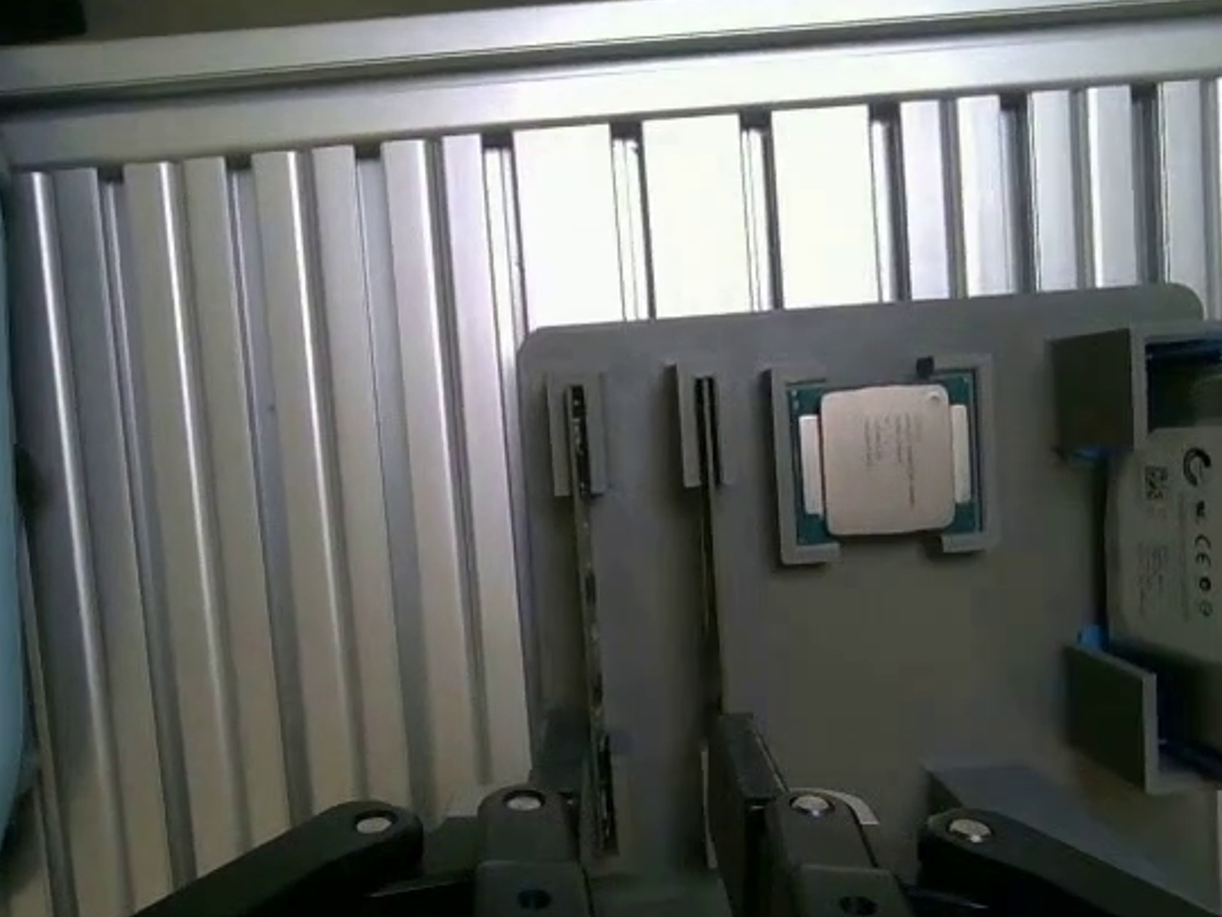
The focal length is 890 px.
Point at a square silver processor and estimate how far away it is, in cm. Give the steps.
Position in the image: (885, 440)
Opposite edges: (885, 386), (891, 533)
Size in pixels = √((891 − 885)² + (533 − 386)²) = 147 px
True size ≈ 4.2 cm
Depth = focal length × true size / size in pixels = 890 × 4.2 / 147 = 25.4 cm
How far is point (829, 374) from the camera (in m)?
0.261
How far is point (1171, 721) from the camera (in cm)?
24.1
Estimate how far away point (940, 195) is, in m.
0.274
